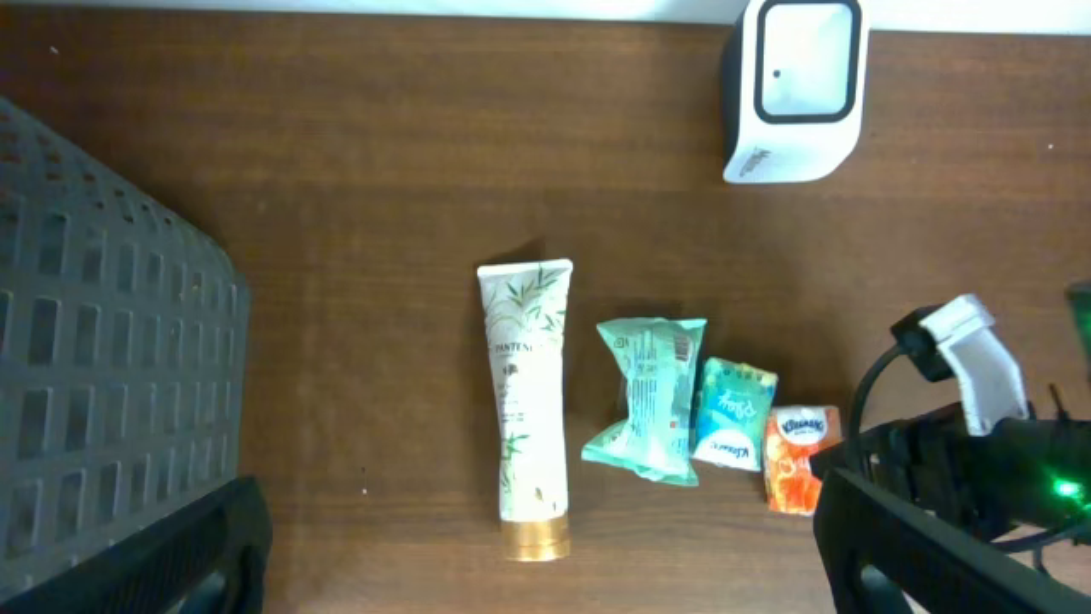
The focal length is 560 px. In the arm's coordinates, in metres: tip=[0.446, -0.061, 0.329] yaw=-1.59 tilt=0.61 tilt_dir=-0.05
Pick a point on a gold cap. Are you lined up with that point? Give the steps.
Gold cap: at (536, 539)
Where the gripper would land if lowered straight down: (535, 419)
Offset right in the image ~ 0.002 m
Offset up in the image ~ -0.081 m
Image right, in the arm's axes = (cos(yaw), sin(yaw)) = (cos(-1.59), sin(-1.59)) = (-0.019, -1.000)
Image up, in the arm's axes = (-sin(yaw), cos(yaw)) = (1.000, -0.019)
Move = offset right * image right + offset up * image up = 0.002 * (-0.019, -1.000) + (-0.081) * (1.000, -0.019) = (-0.081, 0.000) m
Goal = tip + move = (0.446, -0.061) + (-0.081, 0.000) = (0.365, -0.061) m
Distance to move = sqrt((-0.081)**2 + 0.000**2) = 0.081 m
Lined up (within 0.02 m)? 0.081 >= 0.02, so no
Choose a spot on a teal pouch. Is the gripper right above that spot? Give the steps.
Teal pouch: at (653, 343)
Where the gripper would land if lowered straight down: (535, 419)
Offset right in the image ~ 0.084 m
Offset up in the image ~ 0.055 m
Image right, in the arm's axes = (cos(yaw), sin(yaw)) = (cos(-1.59), sin(-1.59)) = (-0.019, -1.000)
Image up, in the arm's axes = (-sin(yaw), cos(yaw)) = (1.000, -0.019)
Move = offset right * image right + offset up * image up = 0.084 * (-0.019, -1.000) + 0.055 * (1.000, -0.019) = (0.053, -0.085) m
Goal = tip + move = (0.446, -0.061) + (0.053, -0.085) = (0.499, -0.146) m
Distance to move = sqrt(0.053**2 + (-0.085)**2) = 0.100 m
Lined up (within 0.02 m)? 0.100 >= 0.02, so no
